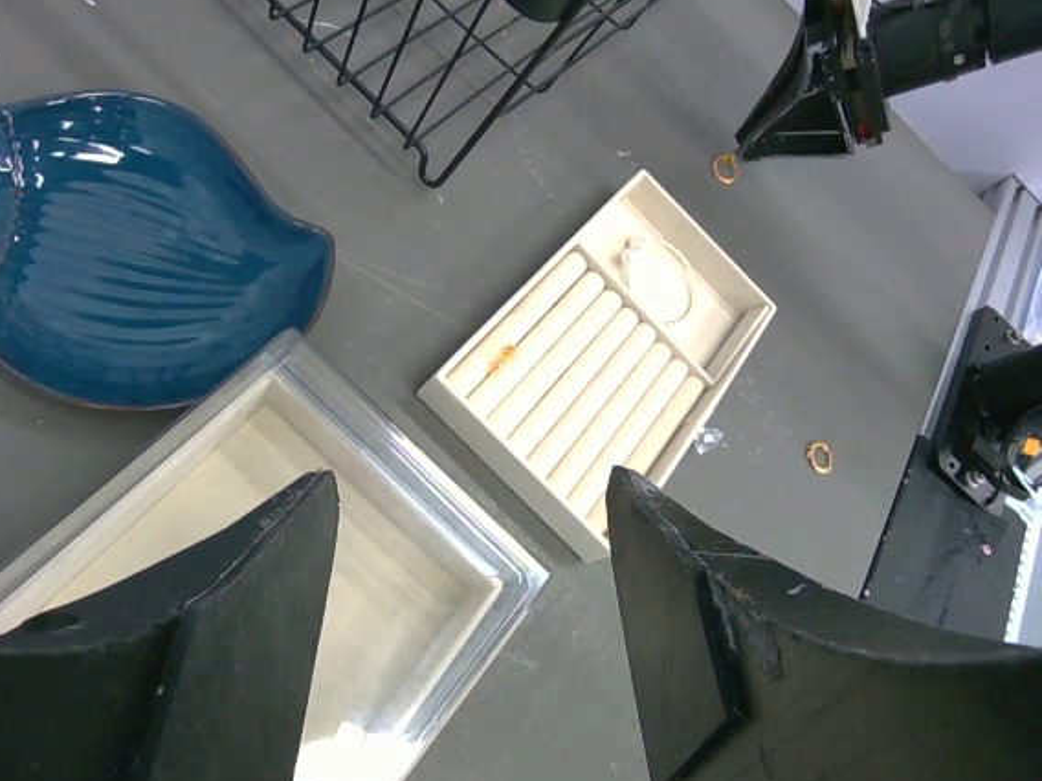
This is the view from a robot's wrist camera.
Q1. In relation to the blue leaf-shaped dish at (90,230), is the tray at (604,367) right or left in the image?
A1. right

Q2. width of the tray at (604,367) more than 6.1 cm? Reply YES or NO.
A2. YES

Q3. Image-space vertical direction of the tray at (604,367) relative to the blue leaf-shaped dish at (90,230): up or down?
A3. down

